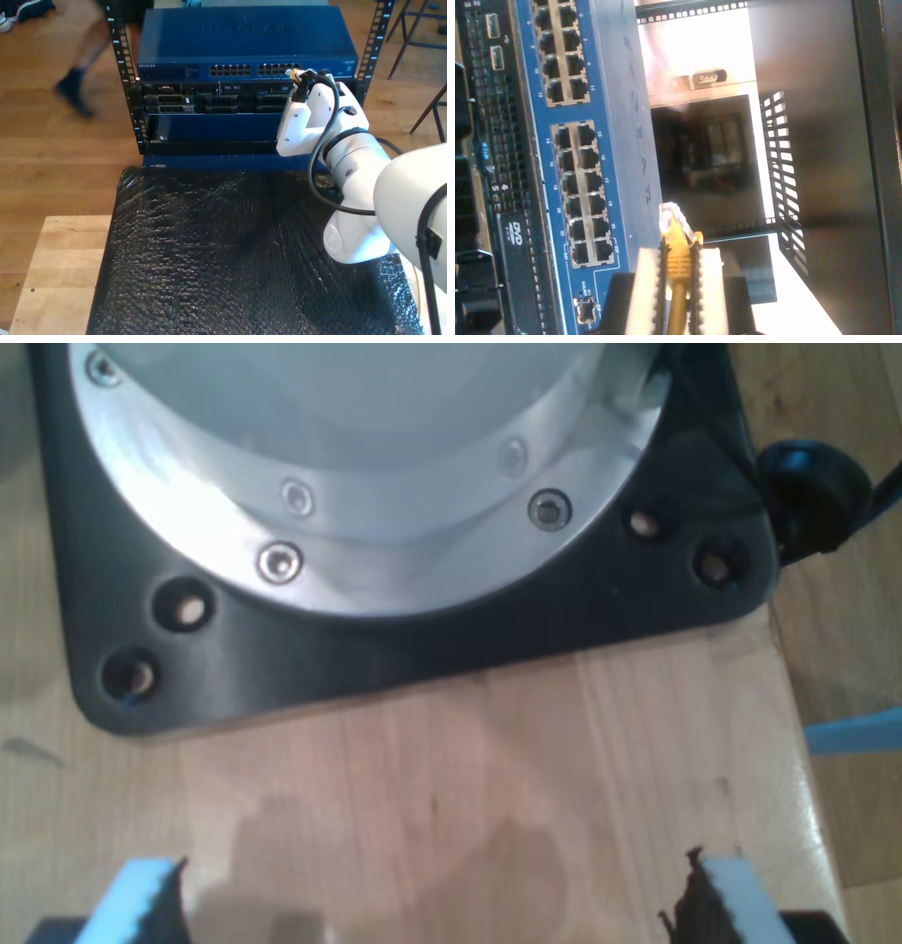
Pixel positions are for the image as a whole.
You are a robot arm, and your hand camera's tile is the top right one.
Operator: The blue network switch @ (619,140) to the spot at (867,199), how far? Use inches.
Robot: 6.3 inches
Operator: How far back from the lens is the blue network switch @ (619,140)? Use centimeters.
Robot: 27.1 centimeters
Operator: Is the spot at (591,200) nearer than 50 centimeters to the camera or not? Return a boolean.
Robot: true
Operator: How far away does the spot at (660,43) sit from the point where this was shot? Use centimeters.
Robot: 80.6 centimeters
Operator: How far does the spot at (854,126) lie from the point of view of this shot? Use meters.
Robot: 0.273 meters
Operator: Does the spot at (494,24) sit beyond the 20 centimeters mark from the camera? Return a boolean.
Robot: true
